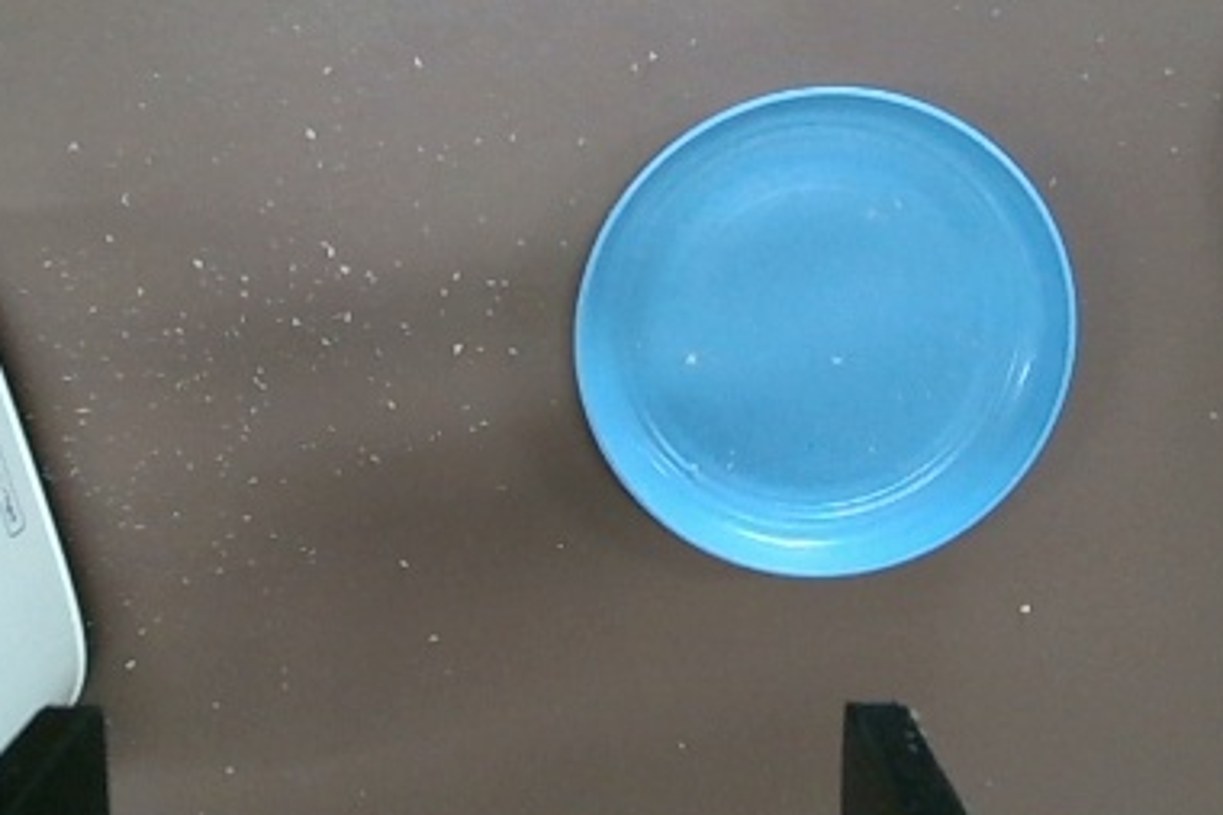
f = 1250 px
In the real world, how wide is the blue plate, in cm? Answer in JSON.
Answer:
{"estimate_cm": 20}
Please tell me the depth of the blue plate as seen from the camera. [cm] Answer in JSON.
Answer:
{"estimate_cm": 51}
